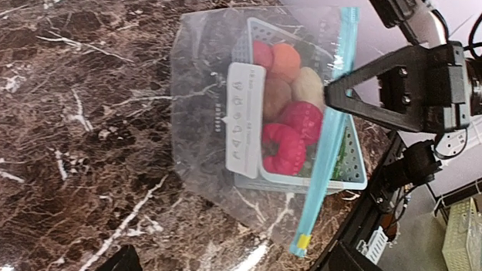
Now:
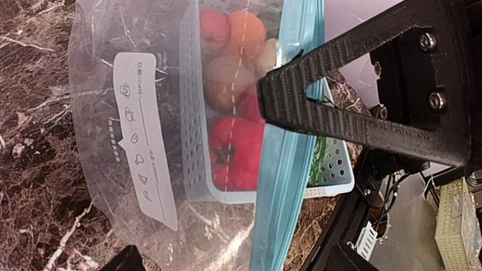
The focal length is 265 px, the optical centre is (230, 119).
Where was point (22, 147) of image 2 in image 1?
[108, 132]
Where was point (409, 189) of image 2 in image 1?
[420, 205]
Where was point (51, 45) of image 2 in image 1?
[130, 57]
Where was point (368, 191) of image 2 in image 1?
[380, 200]
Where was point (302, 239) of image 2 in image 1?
[323, 231]
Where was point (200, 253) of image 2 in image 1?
[243, 229]
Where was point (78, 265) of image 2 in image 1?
[146, 228]
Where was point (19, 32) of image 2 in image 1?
[102, 42]
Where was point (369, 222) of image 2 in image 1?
[380, 227]
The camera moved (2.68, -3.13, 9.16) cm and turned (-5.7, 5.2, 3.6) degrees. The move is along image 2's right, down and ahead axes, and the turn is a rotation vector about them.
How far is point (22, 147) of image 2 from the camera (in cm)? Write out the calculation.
In image 1: (108, 132)
Lens distortion: too large to triangulate
Depth by eye ≈ 21.5 cm
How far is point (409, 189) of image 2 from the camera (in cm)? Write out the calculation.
In image 1: (420, 205)
Lens distortion: too large to triangulate
Depth by eye ≈ 54.9 cm
